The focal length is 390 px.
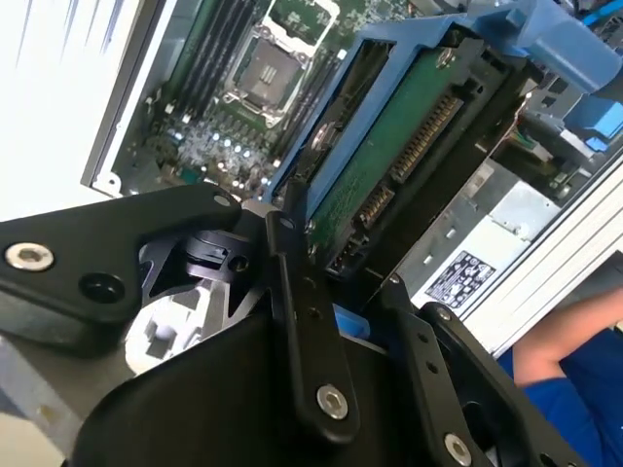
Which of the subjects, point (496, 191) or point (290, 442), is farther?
point (496, 191)

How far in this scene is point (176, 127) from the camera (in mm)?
463

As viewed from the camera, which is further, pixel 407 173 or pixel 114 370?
pixel 407 173

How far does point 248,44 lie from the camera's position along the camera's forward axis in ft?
1.39

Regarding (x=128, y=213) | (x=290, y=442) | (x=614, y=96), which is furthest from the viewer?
(x=614, y=96)

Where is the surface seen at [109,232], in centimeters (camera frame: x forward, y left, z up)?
(7.9, 4.1, 0.0)

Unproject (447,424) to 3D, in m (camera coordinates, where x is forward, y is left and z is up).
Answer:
(0.074, -0.027, -0.038)

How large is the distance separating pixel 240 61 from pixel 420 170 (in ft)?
1.27

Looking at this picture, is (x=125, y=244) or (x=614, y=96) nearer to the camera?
(x=125, y=244)

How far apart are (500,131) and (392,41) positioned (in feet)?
0.23

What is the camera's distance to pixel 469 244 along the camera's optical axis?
39.4 cm

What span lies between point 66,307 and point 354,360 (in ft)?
0.20

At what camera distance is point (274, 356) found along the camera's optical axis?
7.8 centimetres

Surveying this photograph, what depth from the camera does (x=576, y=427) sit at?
2.460 ft

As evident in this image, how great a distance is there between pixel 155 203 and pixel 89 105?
287 mm

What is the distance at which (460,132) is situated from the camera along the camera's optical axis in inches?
3.93

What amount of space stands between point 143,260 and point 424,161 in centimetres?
7.5

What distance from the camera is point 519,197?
373 mm

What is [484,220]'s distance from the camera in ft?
1.26

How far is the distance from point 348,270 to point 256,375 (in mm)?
52

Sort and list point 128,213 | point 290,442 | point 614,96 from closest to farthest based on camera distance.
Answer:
point 290,442 < point 128,213 < point 614,96

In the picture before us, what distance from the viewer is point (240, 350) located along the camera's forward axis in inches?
3.01

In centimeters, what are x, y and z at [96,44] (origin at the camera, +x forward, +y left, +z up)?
(29.6, 16.5, 14.6)
